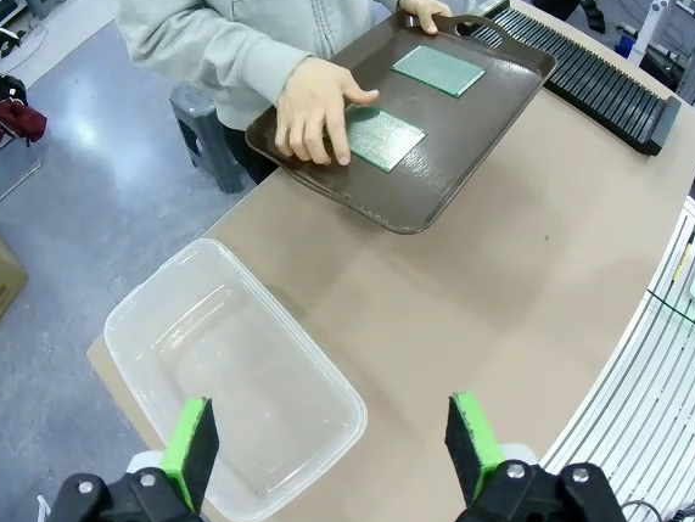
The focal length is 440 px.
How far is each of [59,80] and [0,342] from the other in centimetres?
178.7

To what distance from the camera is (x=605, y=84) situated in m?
0.736

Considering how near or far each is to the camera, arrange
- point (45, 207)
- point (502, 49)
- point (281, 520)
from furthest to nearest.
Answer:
point (45, 207) → point (502, 49) → point (281, 520)

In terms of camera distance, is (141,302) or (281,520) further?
(141,302)

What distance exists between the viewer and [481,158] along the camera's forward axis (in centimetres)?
48.7

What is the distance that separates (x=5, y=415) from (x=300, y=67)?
189.1 centimetres

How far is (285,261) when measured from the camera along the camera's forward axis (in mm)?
642

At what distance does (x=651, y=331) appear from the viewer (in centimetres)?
67.6

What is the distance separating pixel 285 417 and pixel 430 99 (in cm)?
46.8

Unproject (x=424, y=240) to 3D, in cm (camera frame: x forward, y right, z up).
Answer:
(64.1, 11.3, 3.1)

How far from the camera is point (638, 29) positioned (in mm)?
2120

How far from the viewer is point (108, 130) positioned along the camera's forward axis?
6.592 ft

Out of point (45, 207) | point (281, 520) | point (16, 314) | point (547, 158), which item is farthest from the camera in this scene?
point (45, 207)

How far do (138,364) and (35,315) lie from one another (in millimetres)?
1500

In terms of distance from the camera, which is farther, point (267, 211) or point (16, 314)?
point (16, 314)

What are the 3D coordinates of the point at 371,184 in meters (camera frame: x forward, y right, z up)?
(0.502, 0.028, 0.089)

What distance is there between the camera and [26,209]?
184.2 cm

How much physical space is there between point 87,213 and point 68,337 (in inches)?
23.72

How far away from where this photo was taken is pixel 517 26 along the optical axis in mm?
814

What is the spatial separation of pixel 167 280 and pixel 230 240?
13.8 centimetres

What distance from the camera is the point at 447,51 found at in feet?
2.012

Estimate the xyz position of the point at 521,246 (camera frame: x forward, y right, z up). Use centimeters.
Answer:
(62.4, 26.1, 2.2)

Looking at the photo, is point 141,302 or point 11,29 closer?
point 141,302
